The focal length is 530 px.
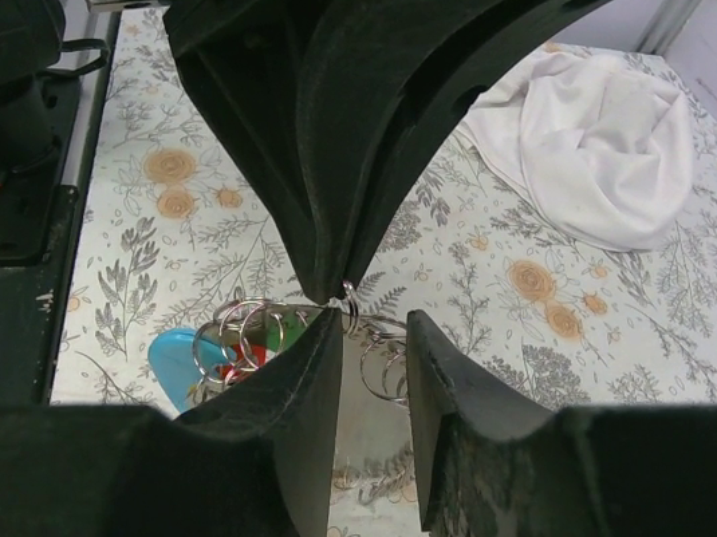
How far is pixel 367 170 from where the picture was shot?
11.2 centimetres

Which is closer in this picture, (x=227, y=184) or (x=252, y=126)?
(x=252, y=126)

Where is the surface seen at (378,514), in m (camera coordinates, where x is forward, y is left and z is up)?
(0.293, -0.011, -0.137)

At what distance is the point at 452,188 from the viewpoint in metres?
0.461

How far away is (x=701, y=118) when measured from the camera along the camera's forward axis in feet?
2.075

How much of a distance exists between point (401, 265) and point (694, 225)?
1.047 feet

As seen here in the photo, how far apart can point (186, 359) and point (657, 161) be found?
1.412ft

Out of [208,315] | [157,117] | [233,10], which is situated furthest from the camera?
[157,117]

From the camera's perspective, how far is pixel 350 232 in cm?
13.2

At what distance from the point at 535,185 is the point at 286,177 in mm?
380

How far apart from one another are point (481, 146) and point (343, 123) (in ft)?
1.404

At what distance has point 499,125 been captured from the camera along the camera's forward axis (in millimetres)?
512

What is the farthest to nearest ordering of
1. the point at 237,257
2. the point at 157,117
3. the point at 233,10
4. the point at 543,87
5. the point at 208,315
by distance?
the point at 543,87 → the point at 157,117 → the point at 237,257 → the point at 208,315 → the point at 233,10

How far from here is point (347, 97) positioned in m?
0.085

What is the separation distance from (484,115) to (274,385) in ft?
1.573

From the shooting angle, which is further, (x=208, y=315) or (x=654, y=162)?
(x=654, y=162)

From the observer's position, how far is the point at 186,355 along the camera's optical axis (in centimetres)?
19.9

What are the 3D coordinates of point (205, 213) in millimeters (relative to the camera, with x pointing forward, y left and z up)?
(392, 113, 41)

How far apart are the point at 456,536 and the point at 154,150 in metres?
0.412

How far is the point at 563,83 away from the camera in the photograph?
20.46 inches

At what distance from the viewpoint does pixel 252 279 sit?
367 mm

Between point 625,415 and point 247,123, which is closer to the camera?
point 625,415

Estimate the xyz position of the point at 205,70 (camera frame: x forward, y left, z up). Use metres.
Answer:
(0.130, 0.038, 0.049)
